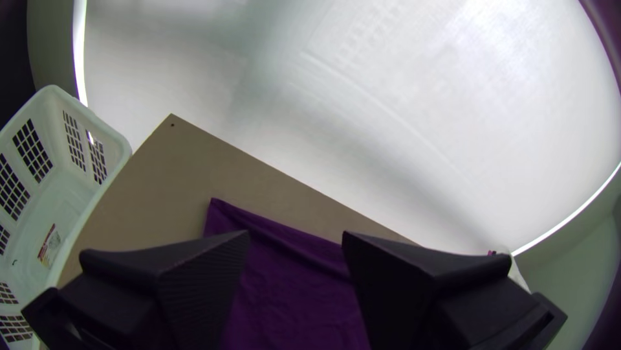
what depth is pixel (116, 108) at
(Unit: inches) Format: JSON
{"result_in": 18.3}
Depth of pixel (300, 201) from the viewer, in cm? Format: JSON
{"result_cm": 44.2}
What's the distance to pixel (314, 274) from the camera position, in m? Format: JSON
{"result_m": 0.361}
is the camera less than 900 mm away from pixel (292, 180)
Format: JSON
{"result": true}
